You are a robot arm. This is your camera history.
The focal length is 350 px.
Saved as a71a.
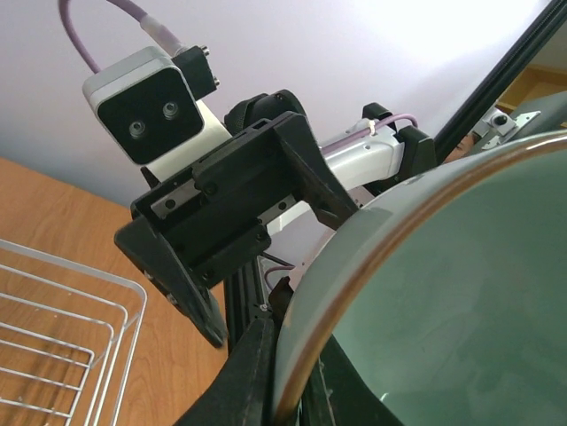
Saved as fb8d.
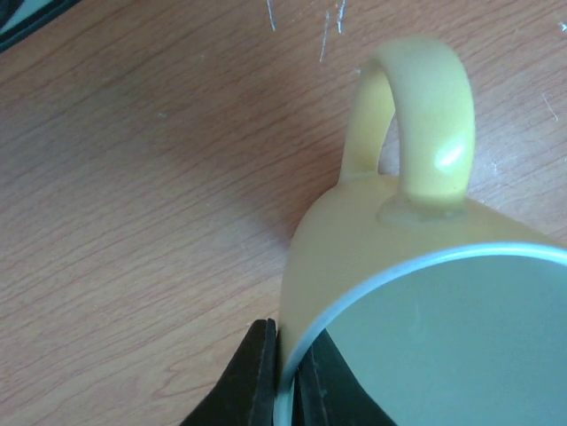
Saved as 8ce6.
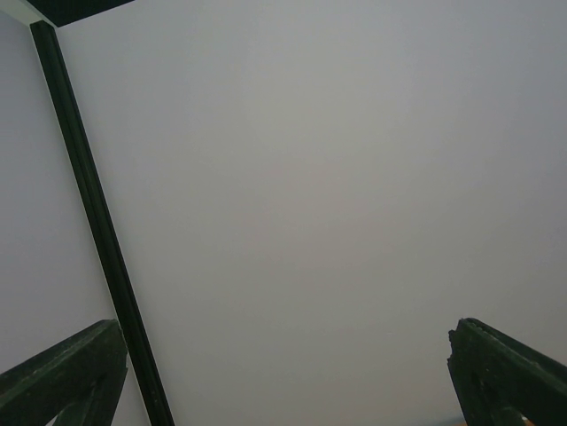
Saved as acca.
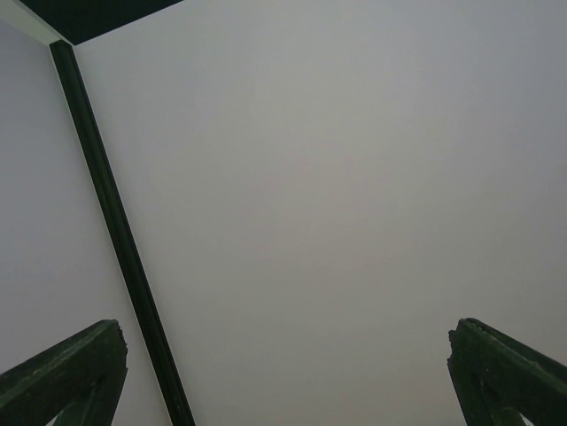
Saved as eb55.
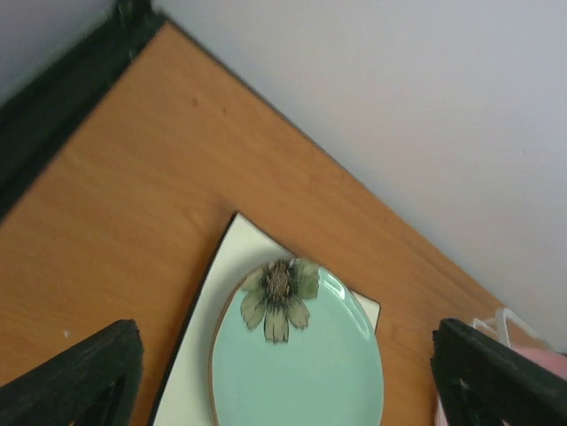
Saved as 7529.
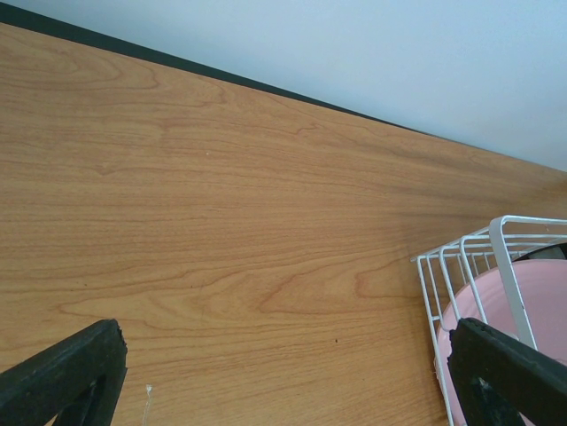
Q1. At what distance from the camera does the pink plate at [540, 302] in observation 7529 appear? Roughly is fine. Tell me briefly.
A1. Around 0.29 metres.

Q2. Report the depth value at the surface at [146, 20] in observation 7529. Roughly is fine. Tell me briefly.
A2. Looks like 0.29 metres.

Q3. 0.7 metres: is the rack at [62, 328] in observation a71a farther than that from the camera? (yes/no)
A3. No

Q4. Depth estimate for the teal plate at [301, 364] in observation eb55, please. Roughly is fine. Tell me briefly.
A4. Its depth is about 0.31 metres.

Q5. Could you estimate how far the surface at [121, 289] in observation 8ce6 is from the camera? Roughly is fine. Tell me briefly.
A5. Approximately 0.63 metres.

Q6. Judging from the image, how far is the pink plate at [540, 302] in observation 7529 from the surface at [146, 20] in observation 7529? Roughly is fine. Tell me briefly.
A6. My estimate is 0.41 metres.

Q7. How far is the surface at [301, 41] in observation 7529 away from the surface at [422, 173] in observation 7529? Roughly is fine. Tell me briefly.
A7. About 0.24 metres apart.

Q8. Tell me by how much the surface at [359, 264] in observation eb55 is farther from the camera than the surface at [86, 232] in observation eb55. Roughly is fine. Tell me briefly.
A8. 0.20 metres.

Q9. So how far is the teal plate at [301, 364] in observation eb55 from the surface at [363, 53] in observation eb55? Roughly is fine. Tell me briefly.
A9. Around 0.34 metres.

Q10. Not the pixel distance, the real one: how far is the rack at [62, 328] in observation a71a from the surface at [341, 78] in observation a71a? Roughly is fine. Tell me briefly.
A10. The distance is about 0.66 metres.

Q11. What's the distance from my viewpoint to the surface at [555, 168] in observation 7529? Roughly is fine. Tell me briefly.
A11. I'd say 0.72 metres.

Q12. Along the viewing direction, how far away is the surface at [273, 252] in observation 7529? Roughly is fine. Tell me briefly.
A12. 0.30 metres.

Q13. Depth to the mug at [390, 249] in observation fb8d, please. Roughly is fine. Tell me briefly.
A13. It's 0.07 metres away.

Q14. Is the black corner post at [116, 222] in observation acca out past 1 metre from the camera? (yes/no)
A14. No

